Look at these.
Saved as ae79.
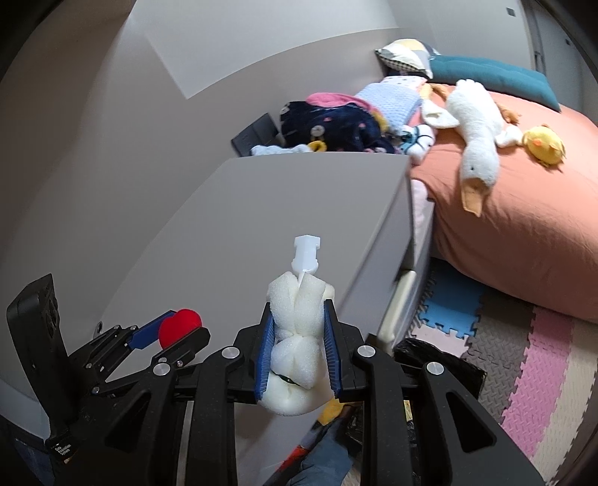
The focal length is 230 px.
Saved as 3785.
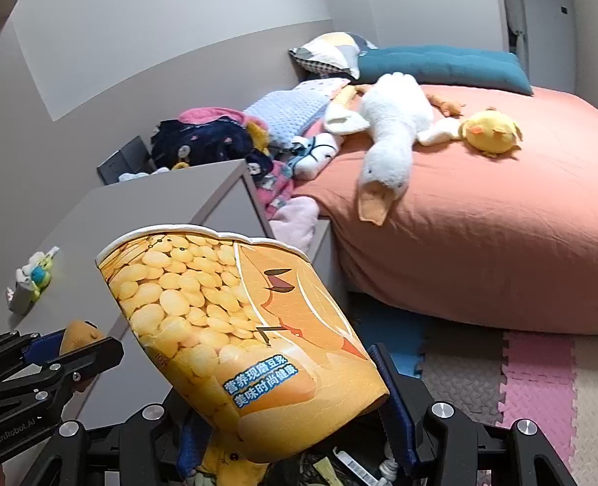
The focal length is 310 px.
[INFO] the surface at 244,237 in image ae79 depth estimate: 13.2 inches
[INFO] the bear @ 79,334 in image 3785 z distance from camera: 5.6 inches
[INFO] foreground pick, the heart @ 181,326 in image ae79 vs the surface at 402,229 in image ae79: the heart @ 181,326 in image ae79
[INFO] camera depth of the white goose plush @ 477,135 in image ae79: 21.1 inches
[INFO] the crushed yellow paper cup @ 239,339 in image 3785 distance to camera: 3.1 inches
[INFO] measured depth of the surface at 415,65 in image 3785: 58.0 inches
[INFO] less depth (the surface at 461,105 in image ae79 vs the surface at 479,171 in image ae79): the surface at 479,171 in image ae79
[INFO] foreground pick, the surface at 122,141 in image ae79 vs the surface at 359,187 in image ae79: the surface at 359,187 in image ae79
